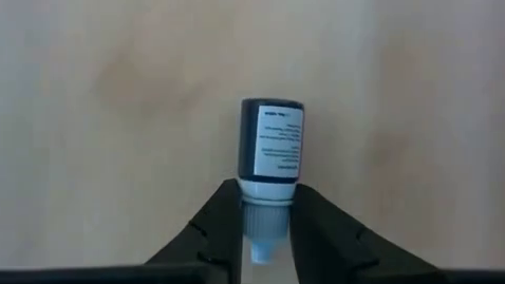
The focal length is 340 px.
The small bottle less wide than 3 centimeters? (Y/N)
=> Y
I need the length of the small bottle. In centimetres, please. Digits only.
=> 5
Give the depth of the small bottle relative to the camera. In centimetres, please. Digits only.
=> 9
